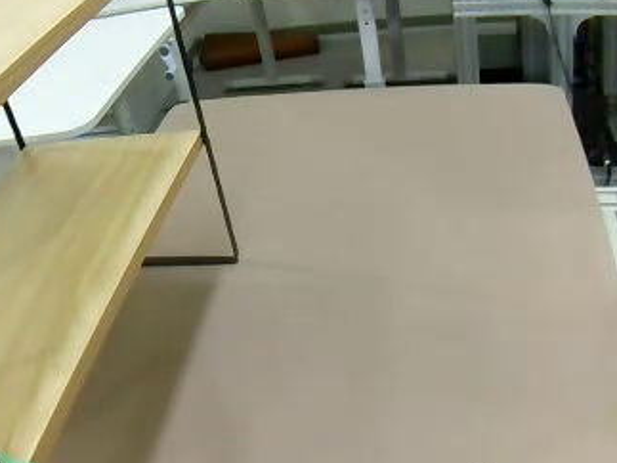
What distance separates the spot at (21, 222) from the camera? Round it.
Approx. 56 centimeters
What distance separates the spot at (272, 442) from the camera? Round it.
Approx. 54 centimeters
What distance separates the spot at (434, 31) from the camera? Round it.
Approx. 359 centimeters
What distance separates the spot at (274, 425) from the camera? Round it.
Approx. 56 centimeters
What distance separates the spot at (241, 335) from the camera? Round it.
Approx. 65 centimeters
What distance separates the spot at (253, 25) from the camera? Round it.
Approx. 346 centimeters
